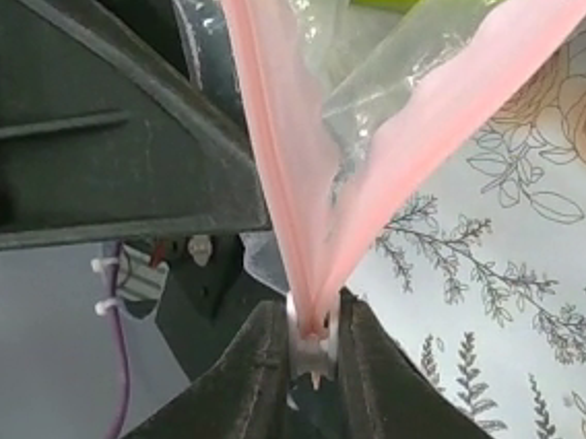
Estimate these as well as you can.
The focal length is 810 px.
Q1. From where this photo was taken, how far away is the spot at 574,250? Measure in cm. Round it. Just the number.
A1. 24

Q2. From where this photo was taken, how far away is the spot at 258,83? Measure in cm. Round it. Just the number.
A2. 15

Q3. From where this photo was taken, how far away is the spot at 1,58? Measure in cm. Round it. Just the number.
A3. 17

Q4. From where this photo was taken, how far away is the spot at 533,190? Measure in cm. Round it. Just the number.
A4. 26

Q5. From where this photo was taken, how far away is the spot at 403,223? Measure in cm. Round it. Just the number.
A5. 31

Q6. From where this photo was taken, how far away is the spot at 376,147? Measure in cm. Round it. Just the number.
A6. 15

